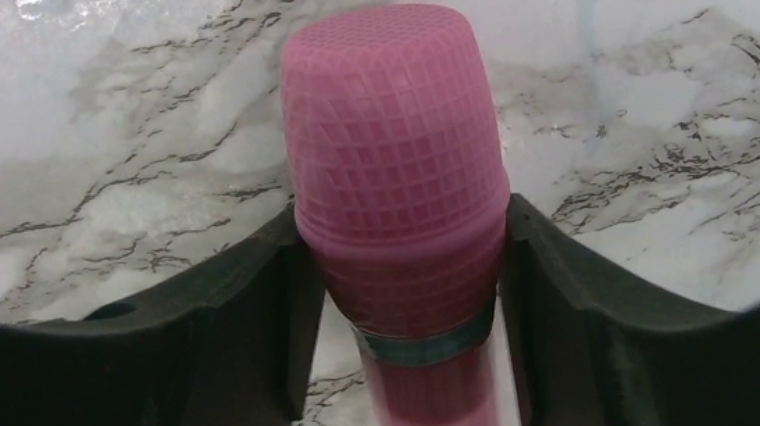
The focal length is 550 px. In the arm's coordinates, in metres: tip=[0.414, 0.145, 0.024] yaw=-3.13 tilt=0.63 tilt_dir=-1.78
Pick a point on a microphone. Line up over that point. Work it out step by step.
Microphone: pixel (391, 122)
Where the gripper would land: (410, 208)
Offset right in the picture ≈ -0.008 m
Offset up in the picture ≈ 0.034 m
Picture right, in the arm's axes = (cos(yaw), sin(yaw)) = (cos(-3.13), sin(-3.13)) = (-1.000, -0.012)
Picture up, in the arm's axes = (-sin(yaw), cos(yaw)) = (0.012, -1.000)
Move = offset right × picture right + offset up × picture up = -0.008 × (-1.000, -0.012) + 0.034 × (0.012, -1.000) = (0.008, -0.034) m
Goal = tip + move = (0.414, 0.145) + (0.008, -0.034) = (0.422, 0.111) m
Length of the move = √(0.008² + (-0.034)²) = 0.035 m
Lined up before moving (within 0.02 m)? 0.035 ≥ 0.02, so no
